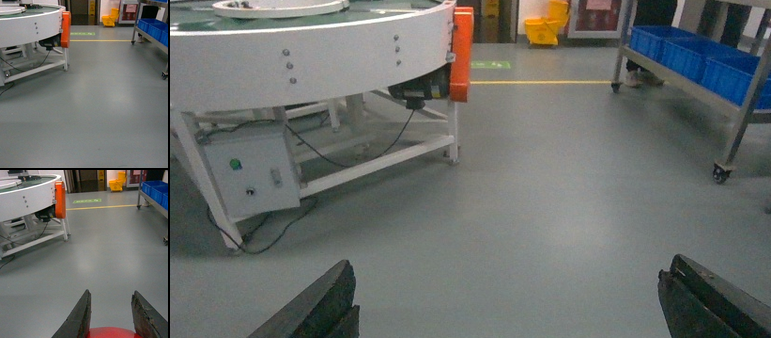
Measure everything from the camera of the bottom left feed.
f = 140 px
Q: Please estimate how far the spot at pixel (62, 208) lies from the spot at pixel (24, 245).
A) 1.1 feet B) 2.2 feet
A: B) 2.2 feet
Q: What is the distance between the camera and the spot at pixel (31, 206)?
A) 4.9 feet B) 9.9 feet
A: A) 4.9 feet
Q: Depth check: which is nearer the camera, the spot at pixel (17, 189) or the spot at pixel (34, 237)?
A) the spot at pixel (17, 189) B) the spot at pixel (34, 237)
A: A) the spot at pixel (17, 189)
Q: Say whether the spot at pixel (62, 208) is located less than 3 feet from the camera that shot this.
A) Yes B) No
A: B) No
Q: So how far away from us is the spot at pixel (57, 209) in this picture?
A) 11.5 feet B) 5.7 feet
A: B) 5.7 feet
Q: how far away is the spot at pixel (5, 252) from the camera in this shot
A) 5.8 feet B) 2.9 feet C) 11.4 feet D) 22.4 feet
A: A) 5.8 feet
Q: What is the distance between the camera and the spot at pixel (24, 245)?
A) 6.1 feet B) 11.0 feet
A: A) 6.1 feet
